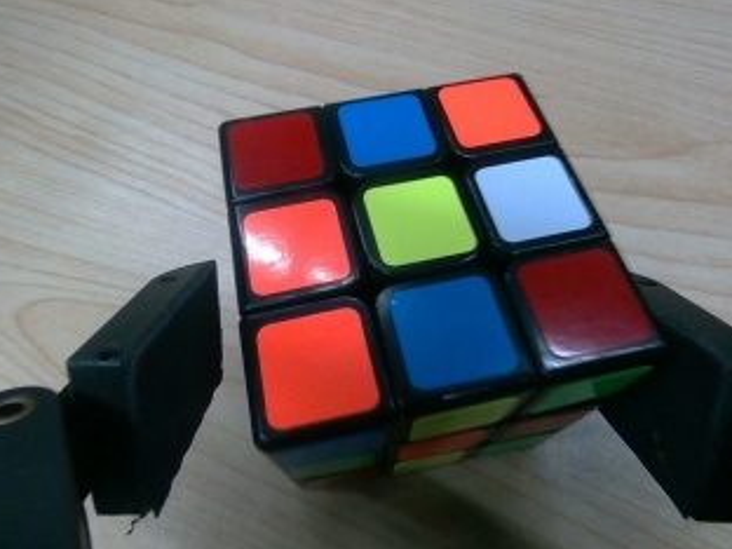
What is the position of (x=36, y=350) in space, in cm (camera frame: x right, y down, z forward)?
(-8.5, 2.0, 12.7)

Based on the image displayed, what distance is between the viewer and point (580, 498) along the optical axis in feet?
0.361

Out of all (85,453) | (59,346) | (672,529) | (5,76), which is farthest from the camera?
(5,76)

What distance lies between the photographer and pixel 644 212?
0.147m

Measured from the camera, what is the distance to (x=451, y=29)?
0.612 feet

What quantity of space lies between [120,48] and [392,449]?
18.1cm

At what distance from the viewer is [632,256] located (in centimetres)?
14.0

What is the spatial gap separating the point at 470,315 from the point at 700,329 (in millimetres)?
31

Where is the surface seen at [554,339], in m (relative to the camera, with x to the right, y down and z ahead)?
(0.023, 0.008, 0.062)

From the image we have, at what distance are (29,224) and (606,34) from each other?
203mm

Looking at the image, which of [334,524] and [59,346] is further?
[59,346]

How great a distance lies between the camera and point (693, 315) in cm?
7.2

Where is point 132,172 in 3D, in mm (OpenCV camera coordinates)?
(-73, -32, 155)

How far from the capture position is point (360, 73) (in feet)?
0.575

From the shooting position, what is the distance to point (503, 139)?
0.248 feet

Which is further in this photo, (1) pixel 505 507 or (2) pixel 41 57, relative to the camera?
(2) pixel 41 57

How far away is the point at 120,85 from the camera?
6.84 inches

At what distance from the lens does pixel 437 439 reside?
0.074m

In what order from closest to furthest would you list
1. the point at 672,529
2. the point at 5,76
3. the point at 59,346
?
1. the point at 672,529
2. the point at 59,346
3. the point at 5,76

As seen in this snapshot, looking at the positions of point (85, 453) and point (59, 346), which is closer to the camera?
point (85, 453)

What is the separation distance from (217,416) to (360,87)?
0.115m

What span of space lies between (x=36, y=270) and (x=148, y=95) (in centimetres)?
7.1

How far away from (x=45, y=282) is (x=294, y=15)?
5.11 inches
